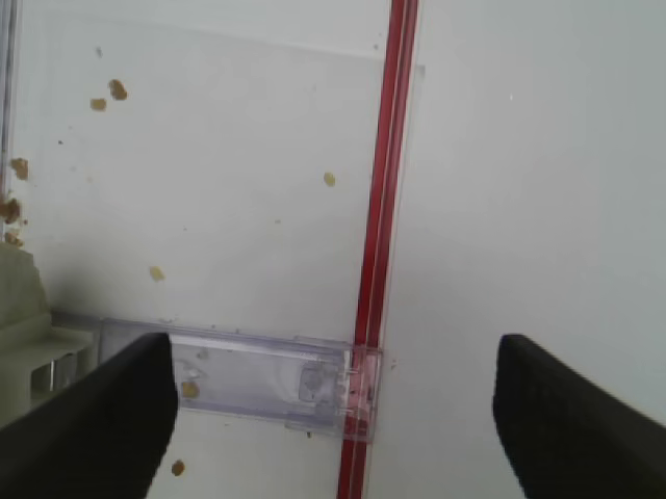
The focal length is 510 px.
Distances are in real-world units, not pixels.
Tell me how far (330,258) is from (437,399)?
0.072 metres

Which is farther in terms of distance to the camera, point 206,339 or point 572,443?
point 206,339

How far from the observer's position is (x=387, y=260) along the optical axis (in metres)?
0.205

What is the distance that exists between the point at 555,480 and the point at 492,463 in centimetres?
12.7

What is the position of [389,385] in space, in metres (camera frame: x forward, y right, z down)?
(0.208, 0.022, 0.062)

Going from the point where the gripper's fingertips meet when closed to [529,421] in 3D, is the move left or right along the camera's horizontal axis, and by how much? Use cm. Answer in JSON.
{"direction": "right", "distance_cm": 3.8}

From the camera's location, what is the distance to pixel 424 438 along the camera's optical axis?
0.685ft

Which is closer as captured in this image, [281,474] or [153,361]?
[153,361]

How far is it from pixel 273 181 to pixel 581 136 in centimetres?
12.1

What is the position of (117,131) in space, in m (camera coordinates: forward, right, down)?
(0.209, -0.090, -0.042)

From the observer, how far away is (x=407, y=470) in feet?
0.689

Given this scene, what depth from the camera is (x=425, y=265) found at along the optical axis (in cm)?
20.4

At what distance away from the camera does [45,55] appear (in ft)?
0.687

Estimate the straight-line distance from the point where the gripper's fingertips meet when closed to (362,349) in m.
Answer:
0.090

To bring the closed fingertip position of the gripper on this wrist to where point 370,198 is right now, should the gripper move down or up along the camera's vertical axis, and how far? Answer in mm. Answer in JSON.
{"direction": "up", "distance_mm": 47}

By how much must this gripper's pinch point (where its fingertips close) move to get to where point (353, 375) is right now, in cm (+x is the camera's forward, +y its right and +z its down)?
(8.9, 0.7, 2.5)

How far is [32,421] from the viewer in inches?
3.15

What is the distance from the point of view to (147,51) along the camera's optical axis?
8.12 inches

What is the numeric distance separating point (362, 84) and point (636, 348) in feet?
0.489

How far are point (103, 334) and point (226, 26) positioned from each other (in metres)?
0.136

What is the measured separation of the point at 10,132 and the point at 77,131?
2.9 cm

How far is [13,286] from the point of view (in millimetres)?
177

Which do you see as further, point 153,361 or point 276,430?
point 276,430

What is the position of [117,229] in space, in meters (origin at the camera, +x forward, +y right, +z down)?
(0.212, -0.091, -0.002)

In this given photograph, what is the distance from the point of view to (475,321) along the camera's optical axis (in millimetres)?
204
